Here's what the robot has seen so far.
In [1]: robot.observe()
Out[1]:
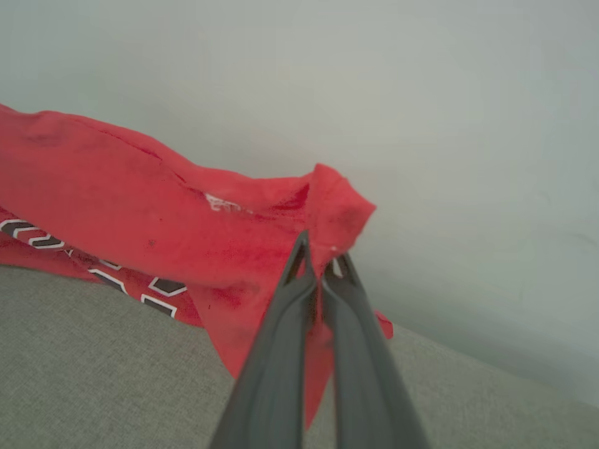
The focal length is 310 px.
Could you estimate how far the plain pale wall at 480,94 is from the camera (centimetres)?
21.2
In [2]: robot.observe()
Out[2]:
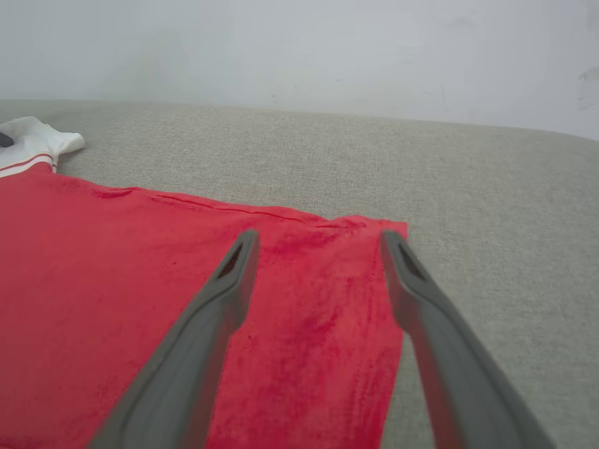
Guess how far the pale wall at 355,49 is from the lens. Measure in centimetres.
42.9
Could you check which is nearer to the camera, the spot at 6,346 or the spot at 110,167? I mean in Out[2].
spot at 6,346
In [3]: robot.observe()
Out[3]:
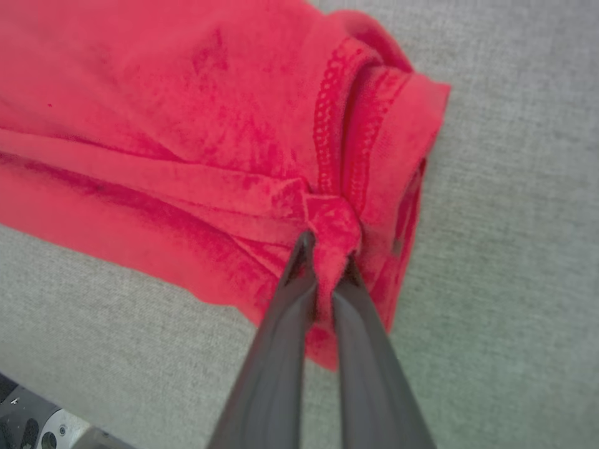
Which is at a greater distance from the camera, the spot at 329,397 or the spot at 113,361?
spot at 113,361
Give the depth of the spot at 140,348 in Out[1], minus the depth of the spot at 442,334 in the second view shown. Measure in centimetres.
15.6
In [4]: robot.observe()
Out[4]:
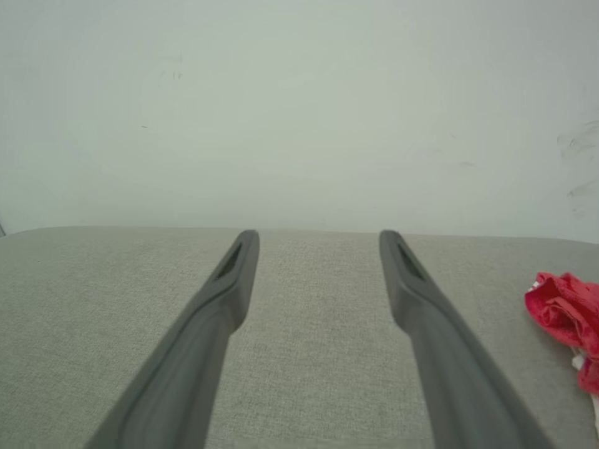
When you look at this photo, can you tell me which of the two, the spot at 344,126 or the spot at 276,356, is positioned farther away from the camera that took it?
spot at 344,126
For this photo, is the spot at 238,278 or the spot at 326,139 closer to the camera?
spot at 238,278
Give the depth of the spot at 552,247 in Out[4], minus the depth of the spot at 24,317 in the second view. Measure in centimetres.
22.1
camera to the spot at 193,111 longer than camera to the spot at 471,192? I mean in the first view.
yes
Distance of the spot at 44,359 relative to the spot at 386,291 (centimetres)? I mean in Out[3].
15.8
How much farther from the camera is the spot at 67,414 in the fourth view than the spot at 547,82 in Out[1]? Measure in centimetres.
3.8
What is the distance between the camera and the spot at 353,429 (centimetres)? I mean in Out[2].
12.6
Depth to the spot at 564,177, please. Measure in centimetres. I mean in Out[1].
22.1
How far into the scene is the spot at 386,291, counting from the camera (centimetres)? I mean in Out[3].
9.7
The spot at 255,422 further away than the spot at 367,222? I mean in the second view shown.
no
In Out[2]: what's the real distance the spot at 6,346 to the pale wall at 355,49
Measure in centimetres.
47.7
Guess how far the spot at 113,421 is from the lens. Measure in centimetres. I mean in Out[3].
13.3
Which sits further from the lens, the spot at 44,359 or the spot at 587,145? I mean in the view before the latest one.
spot at 44,359
